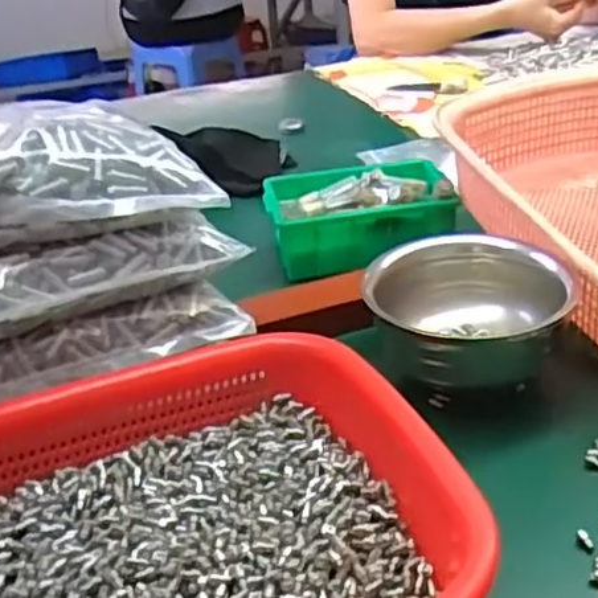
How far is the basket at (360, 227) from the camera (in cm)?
65.3
